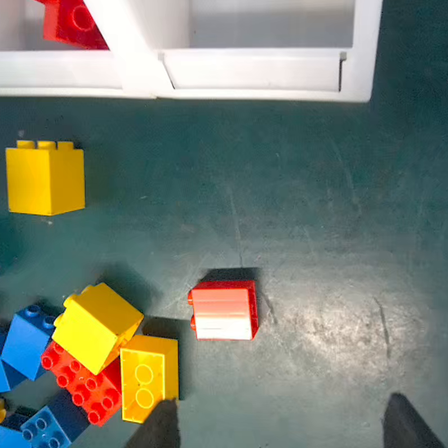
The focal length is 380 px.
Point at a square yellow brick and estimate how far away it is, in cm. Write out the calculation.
Position in the image: (47, 177)
Edges: (44, 141), (46, 215)
Size in pixels = √((46 − 44)² + (215 − 141)²) = 74 px
Real size ≈ 4.4 cm
Distance from the camera = focal length × real size / size in pixels = 380 × 4.4 / 74 = 22.6 cm
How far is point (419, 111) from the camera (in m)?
0.216
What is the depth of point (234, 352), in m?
0.257
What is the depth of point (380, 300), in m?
0.233
